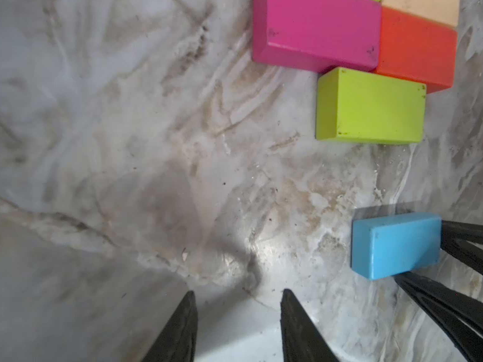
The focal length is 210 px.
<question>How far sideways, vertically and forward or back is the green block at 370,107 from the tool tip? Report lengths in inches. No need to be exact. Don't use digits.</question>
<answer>right by three inches / up by three inches / forward by two inches</answer>
